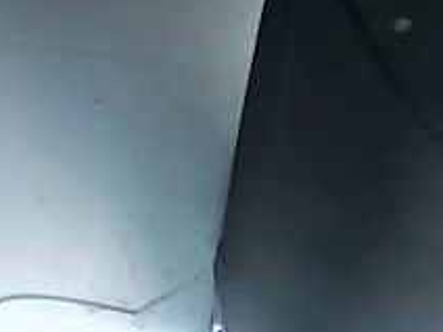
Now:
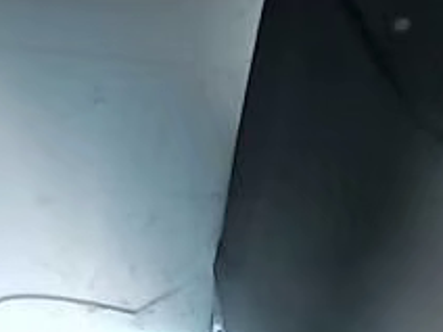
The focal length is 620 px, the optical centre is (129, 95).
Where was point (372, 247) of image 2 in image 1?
on the gripper
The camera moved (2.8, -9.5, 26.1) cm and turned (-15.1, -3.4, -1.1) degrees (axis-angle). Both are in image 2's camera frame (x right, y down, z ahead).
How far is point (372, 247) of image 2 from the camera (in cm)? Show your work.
Match in image 1: it moves with the camera, so can't triangulate
Estimated depth ≈ 5.2 cm
